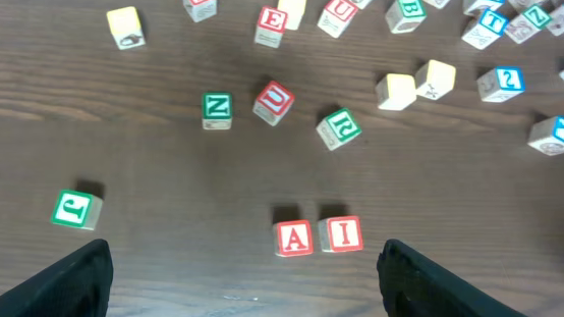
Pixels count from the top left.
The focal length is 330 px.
After a 40 centimetres push forward along its pointing axis, is the end effector still shy of the block @ (78, 207)? (yes/no)
no

How far must I translate sideways so my jaws align with the block @ (78, 207), in centimetres?
left: 14.5 centimetres

Compute the lateral displacement of the red-edged wooden cube @ (293, 233) from the center of the fingertips. Answer in centimetres.
right: 4.7 centimetres

